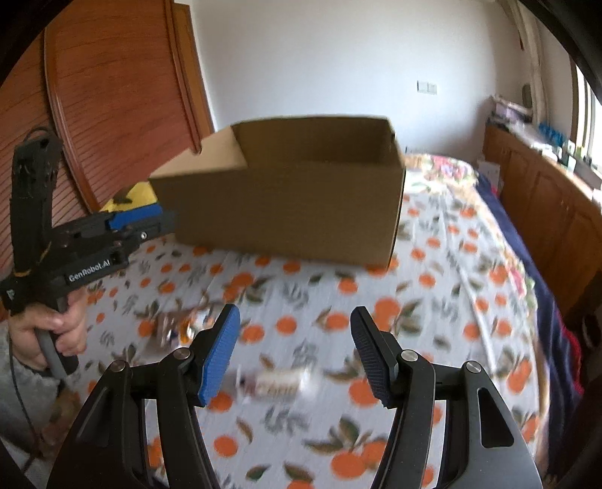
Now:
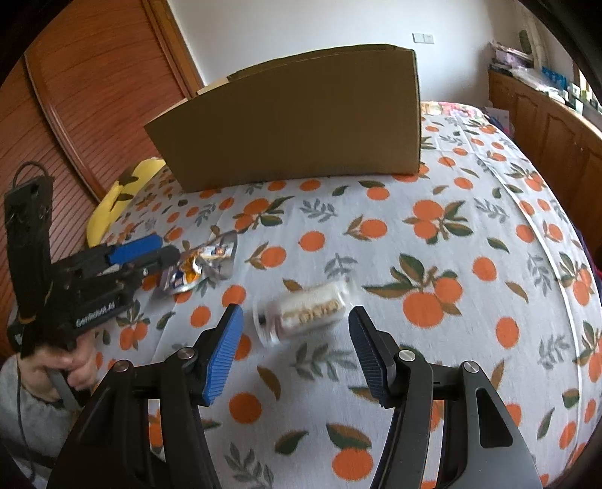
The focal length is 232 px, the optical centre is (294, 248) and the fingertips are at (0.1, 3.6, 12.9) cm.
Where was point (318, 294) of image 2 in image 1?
[285, 376]
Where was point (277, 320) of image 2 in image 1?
[252, 389]
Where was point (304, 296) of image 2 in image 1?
[274, 376]
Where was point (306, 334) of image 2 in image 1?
[273, 401]
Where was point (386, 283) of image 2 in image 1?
[339, 371]
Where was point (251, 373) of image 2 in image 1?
[231, 422]
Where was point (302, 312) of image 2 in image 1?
[271, 387]
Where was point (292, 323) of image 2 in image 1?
[263, 393]
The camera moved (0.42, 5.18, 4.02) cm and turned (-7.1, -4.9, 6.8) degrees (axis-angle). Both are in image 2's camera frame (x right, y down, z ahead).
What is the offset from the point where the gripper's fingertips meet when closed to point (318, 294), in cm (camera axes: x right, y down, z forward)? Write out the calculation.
Same point in image 1: (285, 376)
Lens distortion: too large to triangulate
Depth by eye ≈ 13.1 cm
Right of the camera = (x - centre x) * depth / focal length = (318 - 294) * 13.1 / 232 = 1.4 cm
Down from the camera = (y - centre y) * depth / focal length = (294 - 248) * 13.1 / 232 = 2.6 cm
Offset = (right, down, depth) - fingertips = (1.4, 2.6, 13.1) - (0.1, 3.6, 12.9) = (1.3, -1.0, 0.2) cm
Between the fingers? yes
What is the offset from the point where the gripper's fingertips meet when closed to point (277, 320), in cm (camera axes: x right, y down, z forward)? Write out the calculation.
Same point in image 1: (252, 389)
Lens distortion: too large to triangulate
Depth by eye ≈ 12.8 cm
Right of the camera = (x - centre x) * depth / focal length = (277 - 294) * 12.8 / 232 = -0.9 cm
Down from the camera = (y - centre y) * depth / focal length = (320 - 248) * 12.8 / 232 = 4.0 cm
Offset = (right, down, depth) - fingertips = (-0.9, 4.0, 12.8) - (0.1, 3.6, 12.9) = (-1.0, 0.4, -0.1) cm
Between the fingers? yes
